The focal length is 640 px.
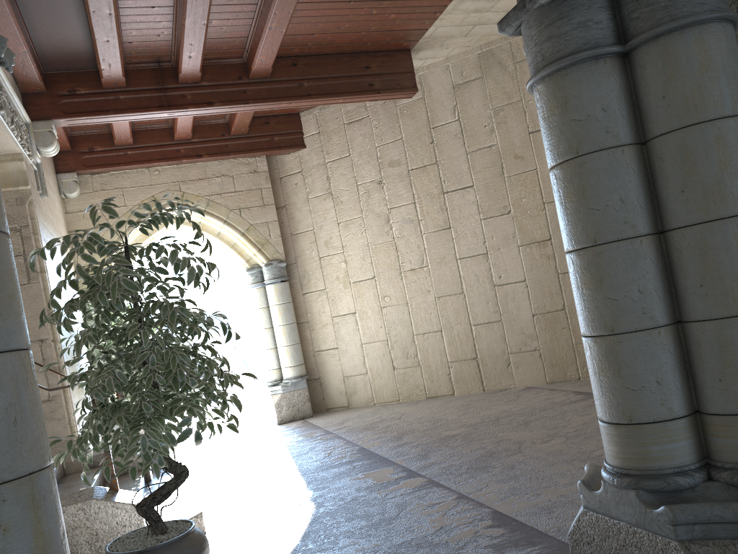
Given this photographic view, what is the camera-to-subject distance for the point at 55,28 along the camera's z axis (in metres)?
4.36

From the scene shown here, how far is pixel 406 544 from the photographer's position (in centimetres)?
272

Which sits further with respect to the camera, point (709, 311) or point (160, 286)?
point (160, 286)

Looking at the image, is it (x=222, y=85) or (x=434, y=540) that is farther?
(x=222, y=85)

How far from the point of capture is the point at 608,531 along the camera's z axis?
5.74 ft

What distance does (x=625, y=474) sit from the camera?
5.42ft

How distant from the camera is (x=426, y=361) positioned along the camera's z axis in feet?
21.9

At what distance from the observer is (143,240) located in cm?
678

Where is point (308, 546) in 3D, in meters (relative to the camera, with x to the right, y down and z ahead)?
(-0.28, 1.10, 2.93)

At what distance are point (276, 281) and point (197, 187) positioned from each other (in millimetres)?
1311

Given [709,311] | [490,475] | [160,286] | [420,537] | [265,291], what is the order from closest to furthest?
[709,311] < [160,286] < [420,537] < [490,475] < [265,291]

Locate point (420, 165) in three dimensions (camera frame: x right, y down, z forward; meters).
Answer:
(0.53, -1.45, 6.54)

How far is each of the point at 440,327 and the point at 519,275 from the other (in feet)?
3.16

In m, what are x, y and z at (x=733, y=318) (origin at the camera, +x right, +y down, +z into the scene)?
(0.86, 0.03, 1.50)

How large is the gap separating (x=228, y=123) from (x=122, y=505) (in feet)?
15.5

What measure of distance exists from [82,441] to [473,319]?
4.59 m

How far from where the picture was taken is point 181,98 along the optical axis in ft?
17.3

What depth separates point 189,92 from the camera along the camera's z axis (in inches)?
208

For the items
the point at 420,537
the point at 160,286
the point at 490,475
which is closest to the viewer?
the point at 160,286

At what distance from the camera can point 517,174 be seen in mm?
6128

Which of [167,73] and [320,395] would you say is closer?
[167,73]

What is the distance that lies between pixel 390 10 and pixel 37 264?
3297 millimetres

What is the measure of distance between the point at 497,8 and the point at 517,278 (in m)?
2.42
